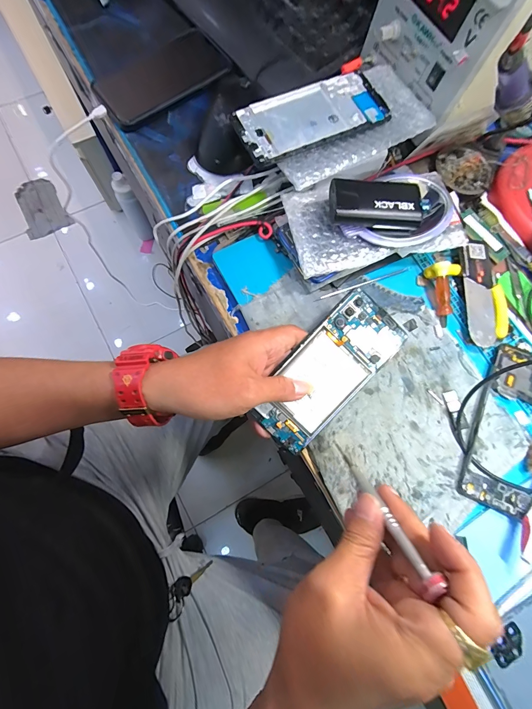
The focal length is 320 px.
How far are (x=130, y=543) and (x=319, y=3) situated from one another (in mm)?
707

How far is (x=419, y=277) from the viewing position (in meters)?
0.35

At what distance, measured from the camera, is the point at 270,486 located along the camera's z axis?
102.1 centimetres

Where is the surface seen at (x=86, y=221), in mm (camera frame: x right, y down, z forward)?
(-734, -547, 1312)

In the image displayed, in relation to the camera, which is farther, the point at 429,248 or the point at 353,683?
the point at 429,248

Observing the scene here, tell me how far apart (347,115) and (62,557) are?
50.3 cm

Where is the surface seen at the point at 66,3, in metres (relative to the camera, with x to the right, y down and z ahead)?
(-0.279, -0.490, 0.447)

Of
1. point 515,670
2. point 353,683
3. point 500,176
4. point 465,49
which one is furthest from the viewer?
point 500,176

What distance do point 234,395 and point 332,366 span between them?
3.91 inches

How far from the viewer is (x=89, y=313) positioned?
145.3 cm

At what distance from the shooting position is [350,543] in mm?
199

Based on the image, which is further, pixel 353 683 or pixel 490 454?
pixel 490 454

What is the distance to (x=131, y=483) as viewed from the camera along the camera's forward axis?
1.544 feet

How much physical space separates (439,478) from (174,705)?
1.420 ft

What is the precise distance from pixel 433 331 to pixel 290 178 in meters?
0.21

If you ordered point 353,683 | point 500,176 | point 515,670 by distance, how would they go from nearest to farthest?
point 353,683, point 515,670, point 500,176

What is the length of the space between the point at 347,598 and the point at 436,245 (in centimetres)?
31.6

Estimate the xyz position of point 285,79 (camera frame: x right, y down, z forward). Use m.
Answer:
(0.024, -0.339, 0.394)

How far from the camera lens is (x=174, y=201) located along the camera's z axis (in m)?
0.36

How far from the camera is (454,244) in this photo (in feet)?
1.08

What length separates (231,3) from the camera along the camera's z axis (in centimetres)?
40.4

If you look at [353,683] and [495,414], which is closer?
[353,683]

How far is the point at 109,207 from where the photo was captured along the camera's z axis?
4.128 feet
